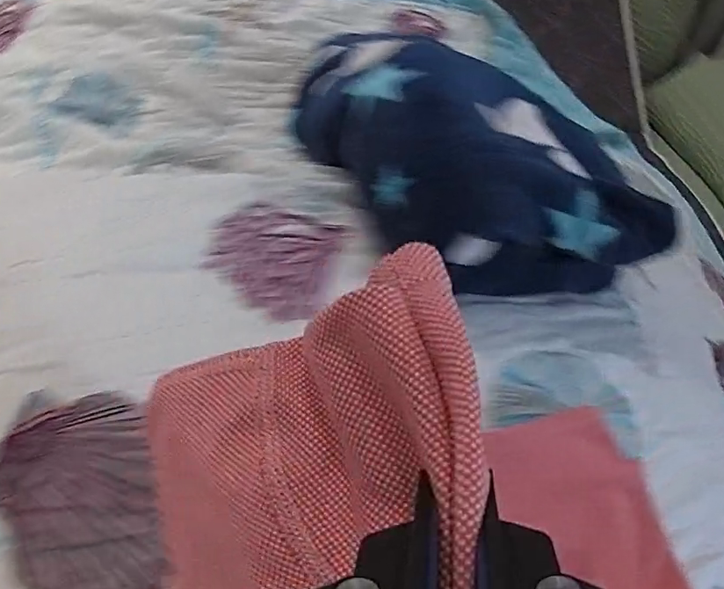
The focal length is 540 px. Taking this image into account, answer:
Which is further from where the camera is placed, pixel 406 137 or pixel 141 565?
pixel 406 137

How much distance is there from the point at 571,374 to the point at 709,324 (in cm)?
28.0

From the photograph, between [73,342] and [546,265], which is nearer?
[73,342]

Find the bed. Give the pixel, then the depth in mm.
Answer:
[26, 198], 353 mm

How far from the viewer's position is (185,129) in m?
0.551

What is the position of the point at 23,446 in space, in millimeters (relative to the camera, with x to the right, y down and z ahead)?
(-177, 69, 229)

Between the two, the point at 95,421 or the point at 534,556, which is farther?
the point at 95,421

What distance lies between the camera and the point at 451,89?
0.353 m

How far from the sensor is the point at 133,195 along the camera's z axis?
1.196ft

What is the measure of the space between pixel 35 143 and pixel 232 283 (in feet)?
1.119

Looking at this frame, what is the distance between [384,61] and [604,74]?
644mm

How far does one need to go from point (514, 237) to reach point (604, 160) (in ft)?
0.420

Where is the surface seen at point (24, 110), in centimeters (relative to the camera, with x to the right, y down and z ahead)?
(-37.2, -20.3, 47.8)

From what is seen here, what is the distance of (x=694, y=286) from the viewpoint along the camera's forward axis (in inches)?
21.02

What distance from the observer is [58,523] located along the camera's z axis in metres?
0.209

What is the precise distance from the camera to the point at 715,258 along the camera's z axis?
63.5cm

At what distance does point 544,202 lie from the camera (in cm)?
31.2

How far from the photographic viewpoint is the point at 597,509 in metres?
0.252
